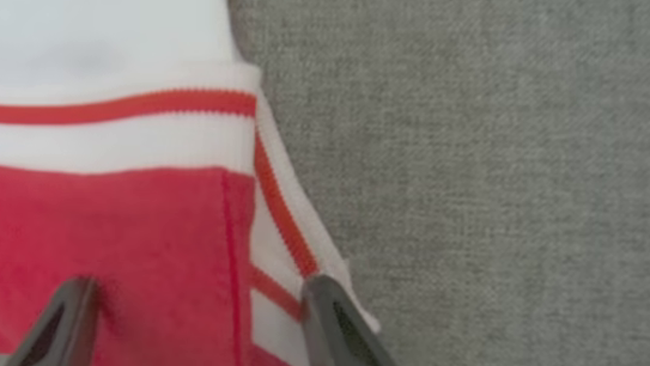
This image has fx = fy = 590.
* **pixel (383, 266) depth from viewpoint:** 4 inches
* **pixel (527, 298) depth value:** 4 inches
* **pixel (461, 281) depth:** 4 inches
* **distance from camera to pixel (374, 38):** 5 inches
